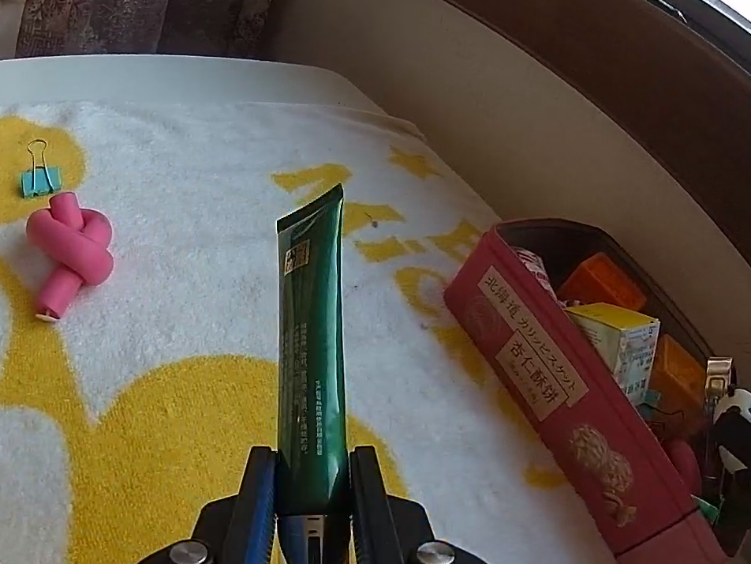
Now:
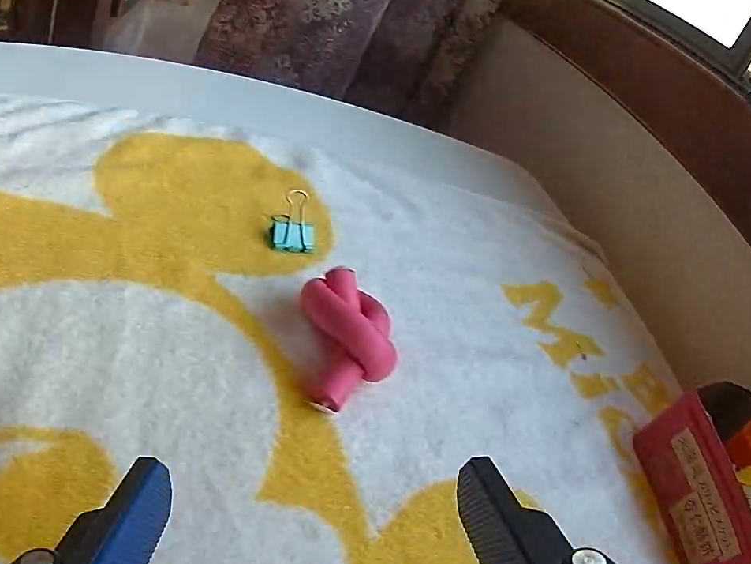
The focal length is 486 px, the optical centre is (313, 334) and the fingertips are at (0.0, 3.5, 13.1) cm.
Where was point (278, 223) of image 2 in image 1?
[27, 174]
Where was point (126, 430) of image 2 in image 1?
out of view
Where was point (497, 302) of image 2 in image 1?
[264, 192]
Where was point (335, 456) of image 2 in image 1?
[58, 356]
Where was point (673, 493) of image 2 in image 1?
[495, 340]
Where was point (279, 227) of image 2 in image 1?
[26, 177]
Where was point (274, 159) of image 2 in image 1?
[41, 122]
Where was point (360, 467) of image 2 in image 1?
[83, 362]
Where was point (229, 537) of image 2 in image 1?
out of view
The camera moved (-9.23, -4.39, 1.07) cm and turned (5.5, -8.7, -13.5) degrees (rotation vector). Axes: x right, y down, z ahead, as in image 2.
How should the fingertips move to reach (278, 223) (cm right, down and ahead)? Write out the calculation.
Same point in image 1: (27, 174)
Lens distortion: too large to triangulate
Depth by eye ≈ 27.4 cm
Right of the camera = (x − centre x) × depth / focal length = (278 − 313) × 27.4 / 486 = -2.0 cm
Down from the camera = (y − centre y) × depth / focal length = (223 − 334) × 27.4 / 486 = -6.3 cm
From the fingertips = (right, down, depth) − fingertips = (-2.0, -6.3, 27.4) − (0.0, 3.5, 13.1) = (-2.0, -9.8, 14.3) cm
Between the fingers? no
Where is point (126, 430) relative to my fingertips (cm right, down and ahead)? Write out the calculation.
Same point in image 1: out of view, so can't triangulate
Depth by eye ≈ 17.0 cm
Right of the camera ≈ -7.0 cm
Down from the camera ≈ 3.6 cm
From the fingertips = (right, down, depth) − fingertips = (-7.0, 3.6, 17.0) − (0.0, 3.5, 13.1) = (-7.0, 0.1, 3.9) cm
Between the fingers? no
